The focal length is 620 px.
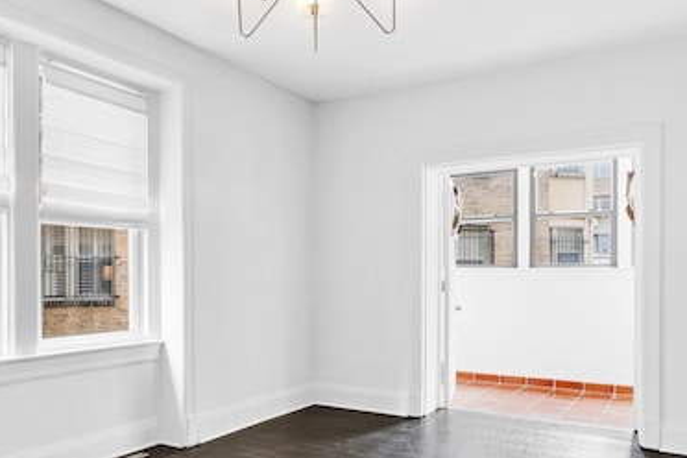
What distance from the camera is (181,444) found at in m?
4.06

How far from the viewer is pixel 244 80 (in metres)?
4.82

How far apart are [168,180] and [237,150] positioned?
0.67 meters

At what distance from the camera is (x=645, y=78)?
429 centimetres

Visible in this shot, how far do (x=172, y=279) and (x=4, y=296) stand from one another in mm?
1094

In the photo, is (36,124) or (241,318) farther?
(241,318)

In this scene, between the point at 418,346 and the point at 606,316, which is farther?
the point at 606,316

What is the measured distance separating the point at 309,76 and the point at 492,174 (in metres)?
2.72

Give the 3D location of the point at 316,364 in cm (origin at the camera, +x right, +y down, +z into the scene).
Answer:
(-24, 121, 549)

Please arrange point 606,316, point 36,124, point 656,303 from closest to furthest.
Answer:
point 36,124, point 656,303, point 606,316

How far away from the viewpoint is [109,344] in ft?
12.8

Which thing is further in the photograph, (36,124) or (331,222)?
(331,222)

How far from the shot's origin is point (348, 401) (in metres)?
5.30

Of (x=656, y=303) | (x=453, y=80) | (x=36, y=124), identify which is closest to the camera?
(x=36, y=124)

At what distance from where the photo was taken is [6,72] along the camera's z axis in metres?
3.37

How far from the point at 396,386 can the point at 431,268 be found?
1.02 meters

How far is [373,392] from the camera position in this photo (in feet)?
17.1

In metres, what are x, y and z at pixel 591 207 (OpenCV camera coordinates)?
(2.48, -0.21, 6.34)

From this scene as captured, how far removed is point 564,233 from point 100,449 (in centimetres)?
477

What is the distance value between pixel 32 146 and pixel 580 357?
513 centimetres

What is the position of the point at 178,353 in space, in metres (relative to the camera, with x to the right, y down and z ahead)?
(-1.11, 0.84, 4.12)

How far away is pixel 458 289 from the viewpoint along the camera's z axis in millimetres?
6773

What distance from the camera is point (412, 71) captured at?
479cm
